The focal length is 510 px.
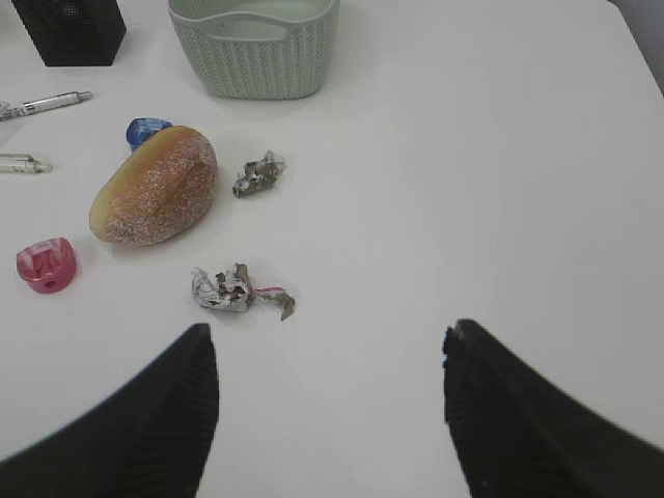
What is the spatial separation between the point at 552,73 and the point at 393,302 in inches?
12.98

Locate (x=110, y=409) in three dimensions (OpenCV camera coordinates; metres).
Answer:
(-0.035, 0.029, 0.081)

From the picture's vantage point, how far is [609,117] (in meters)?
0.497

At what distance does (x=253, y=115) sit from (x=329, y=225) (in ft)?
0.512

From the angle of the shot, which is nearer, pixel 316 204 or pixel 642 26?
pixel 316 204

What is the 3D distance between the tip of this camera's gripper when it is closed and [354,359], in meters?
0.240

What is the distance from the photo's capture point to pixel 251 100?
51.8 centimetres

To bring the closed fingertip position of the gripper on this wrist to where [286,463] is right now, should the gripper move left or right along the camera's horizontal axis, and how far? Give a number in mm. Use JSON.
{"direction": "left", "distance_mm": 27}

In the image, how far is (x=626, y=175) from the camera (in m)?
0.452

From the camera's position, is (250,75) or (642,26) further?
(642,26)

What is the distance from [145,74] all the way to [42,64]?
11.7 centimetres

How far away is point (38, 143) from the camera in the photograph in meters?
0.480

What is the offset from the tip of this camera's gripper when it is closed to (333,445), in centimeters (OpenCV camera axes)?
(0.1, 11.0, 19.8)

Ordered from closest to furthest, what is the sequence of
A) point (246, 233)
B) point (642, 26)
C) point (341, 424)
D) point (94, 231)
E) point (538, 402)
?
point (538, 402) → point (341, 424) → point (94, 231) → point (246, 233) → point (642, 26)

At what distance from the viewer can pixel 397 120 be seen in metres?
0.498

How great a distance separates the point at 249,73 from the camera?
48.2 centimetres

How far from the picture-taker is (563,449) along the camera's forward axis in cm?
6.9

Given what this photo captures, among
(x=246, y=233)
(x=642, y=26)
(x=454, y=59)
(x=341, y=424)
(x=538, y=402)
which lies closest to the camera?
(x=538, y=402)

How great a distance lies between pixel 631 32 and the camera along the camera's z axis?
63.5cm

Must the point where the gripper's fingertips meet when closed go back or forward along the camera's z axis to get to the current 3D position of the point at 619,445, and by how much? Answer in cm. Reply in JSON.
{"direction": "back", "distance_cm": 5.1}

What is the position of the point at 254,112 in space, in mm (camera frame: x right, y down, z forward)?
(-78, -116, 506)

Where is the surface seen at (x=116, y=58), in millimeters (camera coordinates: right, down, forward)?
(-238, -187, 562)

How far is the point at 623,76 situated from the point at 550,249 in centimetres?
25.4

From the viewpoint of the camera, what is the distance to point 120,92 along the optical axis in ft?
1.724

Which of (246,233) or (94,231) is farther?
(246,233)

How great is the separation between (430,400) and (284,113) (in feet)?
1.000

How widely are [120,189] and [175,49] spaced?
0.264 metres
